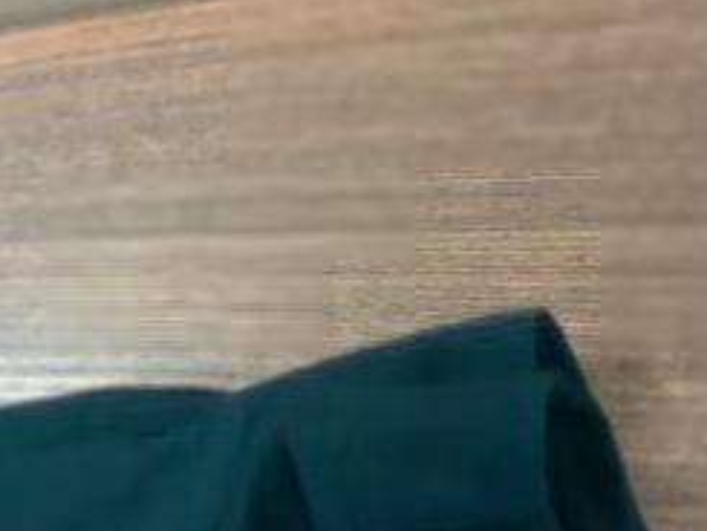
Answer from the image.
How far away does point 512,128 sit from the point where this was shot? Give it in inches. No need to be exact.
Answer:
10 inches
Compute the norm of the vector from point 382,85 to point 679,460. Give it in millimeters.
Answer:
131 millimeters
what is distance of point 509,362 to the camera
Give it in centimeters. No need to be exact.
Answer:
20 centimeters
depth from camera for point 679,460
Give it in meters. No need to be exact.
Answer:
0.20 meters
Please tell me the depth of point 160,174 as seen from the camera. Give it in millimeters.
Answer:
275 millimeters
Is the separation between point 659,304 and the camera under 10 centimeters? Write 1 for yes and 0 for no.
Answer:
0
